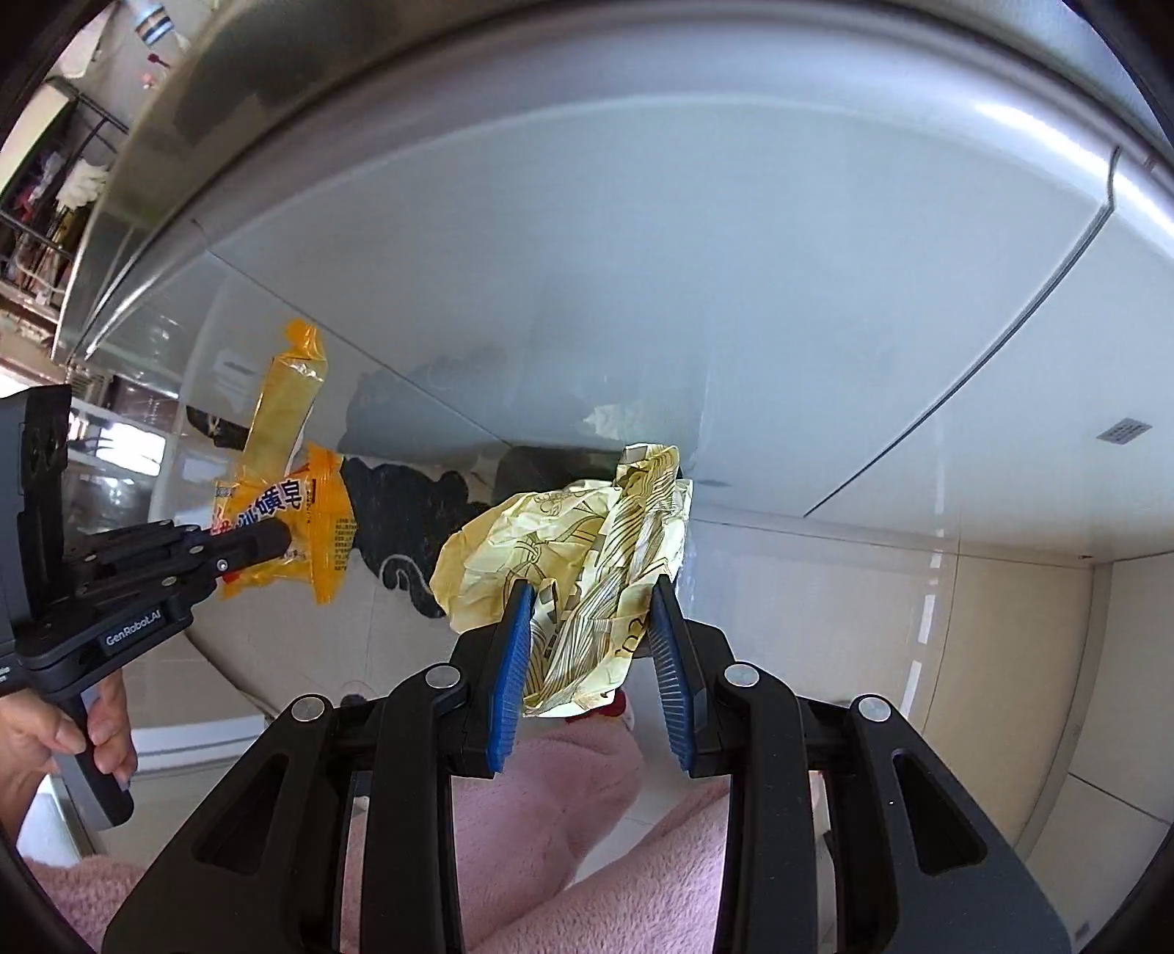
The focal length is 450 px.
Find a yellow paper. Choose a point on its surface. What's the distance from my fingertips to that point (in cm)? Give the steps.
Where the fingertips would meet: at (589, 606), depth ~ 12.9 cm
Yellow paper: at (593, 544), depth ~ 11.5 cm
Ahead = object depth - fingertip depth = 11.5 - 12.9 = -1.4 cm
Right of the fingertips ~ 0.1 cm
Down from the fingertips ~ -2.0 cm
Straight-line distance = sqrt(ahead**2 + right**2 + down**2) = sqrt((-1.4)**2 + 0.1**2 + (-2.0)**2) = 2.4 cm
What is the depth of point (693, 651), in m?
0.09
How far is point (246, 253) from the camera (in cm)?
16.1
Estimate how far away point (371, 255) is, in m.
0.17
